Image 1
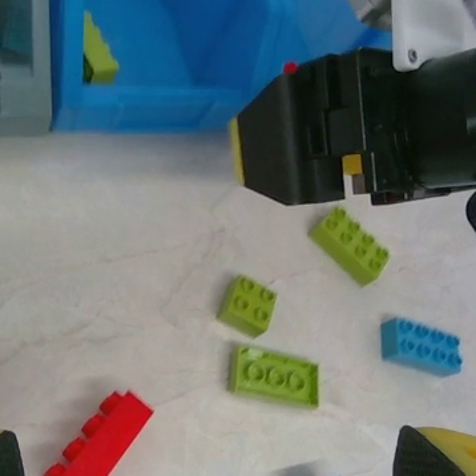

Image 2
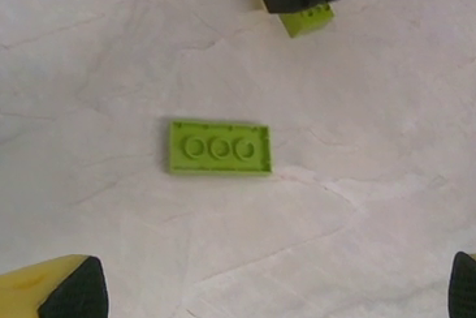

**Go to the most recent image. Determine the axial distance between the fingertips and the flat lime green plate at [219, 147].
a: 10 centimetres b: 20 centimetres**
b: 20 centimetres

